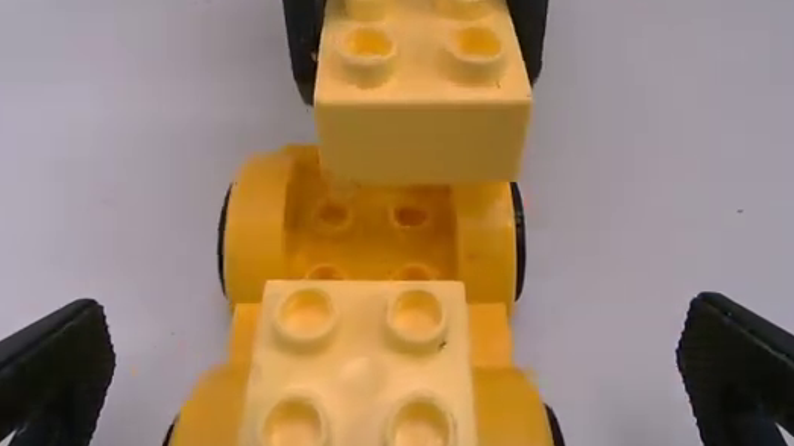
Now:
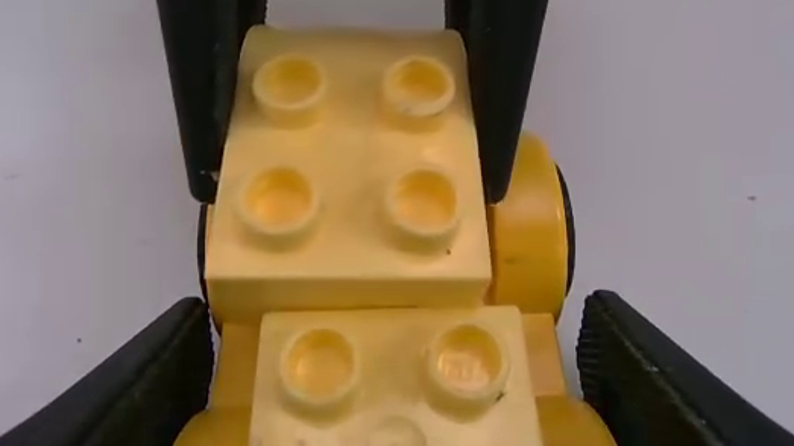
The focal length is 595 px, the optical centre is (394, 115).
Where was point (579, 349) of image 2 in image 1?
on the gripper
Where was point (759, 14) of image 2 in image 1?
[743, 61]
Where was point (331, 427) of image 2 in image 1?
moved
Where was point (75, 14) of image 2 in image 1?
[146, 75]
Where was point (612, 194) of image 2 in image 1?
[618, 218]
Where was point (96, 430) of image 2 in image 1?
on the gripper
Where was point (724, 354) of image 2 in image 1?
hidden
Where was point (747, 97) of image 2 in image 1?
[734, 133]
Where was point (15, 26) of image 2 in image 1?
[97, 86]
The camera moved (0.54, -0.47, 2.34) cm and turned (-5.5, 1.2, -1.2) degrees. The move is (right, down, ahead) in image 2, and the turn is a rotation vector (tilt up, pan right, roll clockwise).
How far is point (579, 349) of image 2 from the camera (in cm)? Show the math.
Same point in image 1: it moves with the camera, so can't triangulate
Estimated depth ≈ 7.2 cm
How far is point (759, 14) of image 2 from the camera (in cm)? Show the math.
Same point in image 1: (743, 61)
Lens distortion: small
With the camera's turn undone = (743, 61) rotated by (5.5, -1.2, 1.2) degrees = (732, 11)
Disparity in x = 732 − 759 = -27 px
Pixels from centre = 732 − 394 = 338 px
Depth = (focal length × move right − pixels from centre × move ahead) ÷ disparity = (595 × 0.54 − 338 × 2.34) ÷ (-27) = (321.3 − 790.92) ÷ (-27) = -469.62 ÷ (-27) = 17.4 cm
